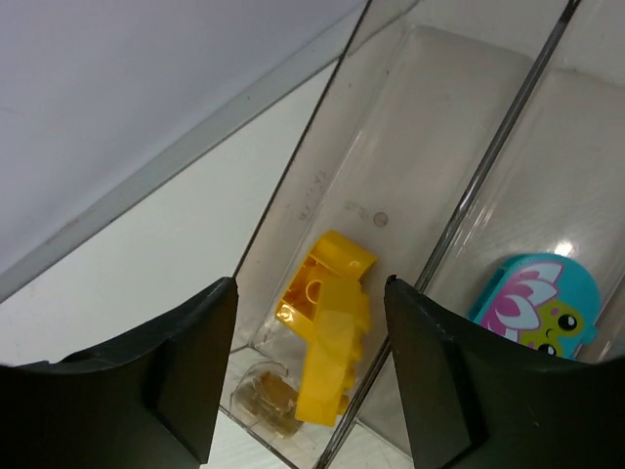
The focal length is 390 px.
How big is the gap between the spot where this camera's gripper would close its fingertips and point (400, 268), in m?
0.085

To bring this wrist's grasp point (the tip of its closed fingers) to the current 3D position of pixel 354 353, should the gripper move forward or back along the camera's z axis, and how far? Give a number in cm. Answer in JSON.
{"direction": "forward", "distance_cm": 2.8}

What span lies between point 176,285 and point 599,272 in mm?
250

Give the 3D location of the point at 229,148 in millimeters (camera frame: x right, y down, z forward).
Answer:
(-54, -58, 264)

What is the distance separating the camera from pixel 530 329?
0.164m

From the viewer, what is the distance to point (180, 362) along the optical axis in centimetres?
9.0

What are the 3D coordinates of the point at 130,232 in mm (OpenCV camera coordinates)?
(-134, -1, 288)

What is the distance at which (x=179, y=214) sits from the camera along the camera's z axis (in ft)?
0.899

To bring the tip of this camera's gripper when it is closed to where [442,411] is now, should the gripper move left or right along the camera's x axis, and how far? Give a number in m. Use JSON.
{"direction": "right", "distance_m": 0.029}

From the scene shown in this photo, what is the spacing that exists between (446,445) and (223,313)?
0.078 meters

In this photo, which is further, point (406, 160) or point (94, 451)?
point (406, 160)

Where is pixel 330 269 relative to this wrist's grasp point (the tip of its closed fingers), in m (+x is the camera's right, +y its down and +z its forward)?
(0.011, -0.001, 0.058)

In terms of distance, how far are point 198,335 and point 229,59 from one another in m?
0.205

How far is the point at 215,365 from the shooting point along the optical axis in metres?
0.120

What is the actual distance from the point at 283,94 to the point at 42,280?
0.250 m

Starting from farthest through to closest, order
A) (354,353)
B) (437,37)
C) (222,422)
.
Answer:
(222,422)
(437,37)
(354,353)

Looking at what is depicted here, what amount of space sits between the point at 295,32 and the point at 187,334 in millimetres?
224

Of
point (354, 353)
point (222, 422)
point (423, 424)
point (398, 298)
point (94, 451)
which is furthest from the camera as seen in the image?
point (222, 422)

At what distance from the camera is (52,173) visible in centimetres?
27.2

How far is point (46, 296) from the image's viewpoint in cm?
31.3

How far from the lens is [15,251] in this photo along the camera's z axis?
0.334 meters

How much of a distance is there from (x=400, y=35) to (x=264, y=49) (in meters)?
0.089

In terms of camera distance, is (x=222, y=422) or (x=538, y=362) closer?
(x=538, y=362)

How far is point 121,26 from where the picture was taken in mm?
198

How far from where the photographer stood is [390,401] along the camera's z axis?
21.4 centimetres

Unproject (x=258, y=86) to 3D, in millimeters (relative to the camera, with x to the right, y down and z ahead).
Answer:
(-36, -103, 271)
